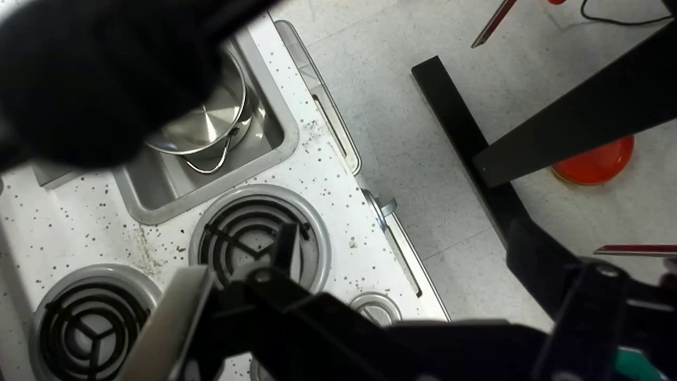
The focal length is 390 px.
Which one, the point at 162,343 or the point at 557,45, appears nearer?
the point at 162,343

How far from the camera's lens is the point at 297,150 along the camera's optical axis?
0.386 meters

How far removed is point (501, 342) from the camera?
0.089m

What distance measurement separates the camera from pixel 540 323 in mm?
890

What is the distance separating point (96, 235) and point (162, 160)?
98 millimetres

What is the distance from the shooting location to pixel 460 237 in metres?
0.921

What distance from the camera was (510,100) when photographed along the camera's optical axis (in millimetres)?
961

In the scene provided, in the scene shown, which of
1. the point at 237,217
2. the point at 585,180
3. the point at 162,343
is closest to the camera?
the point at 162,343

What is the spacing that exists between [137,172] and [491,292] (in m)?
0.798

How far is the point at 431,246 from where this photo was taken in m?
0.920

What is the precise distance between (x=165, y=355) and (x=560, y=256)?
11.9cm

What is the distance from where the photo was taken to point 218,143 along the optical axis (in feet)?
1.345

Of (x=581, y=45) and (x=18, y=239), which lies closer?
(x=18, y=239)

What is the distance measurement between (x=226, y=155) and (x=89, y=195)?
14.2 centimetres

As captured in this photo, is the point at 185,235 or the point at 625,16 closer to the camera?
the point at 185,235

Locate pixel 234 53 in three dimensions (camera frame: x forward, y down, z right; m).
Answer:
(0.418, -0.148, -0.112)

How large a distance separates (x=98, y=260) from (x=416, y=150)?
733mm

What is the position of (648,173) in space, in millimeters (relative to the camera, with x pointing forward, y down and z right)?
(930, -42, 743)

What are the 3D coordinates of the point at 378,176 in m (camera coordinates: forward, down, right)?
(0.948, -0.036, 0.101)

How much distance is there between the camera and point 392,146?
0.956 meters

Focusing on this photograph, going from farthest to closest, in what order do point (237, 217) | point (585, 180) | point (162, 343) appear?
point (585, 180)
point (237, 217)
point (162, 343)

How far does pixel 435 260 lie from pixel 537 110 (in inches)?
17.62

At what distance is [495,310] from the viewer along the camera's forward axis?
0.897 meters
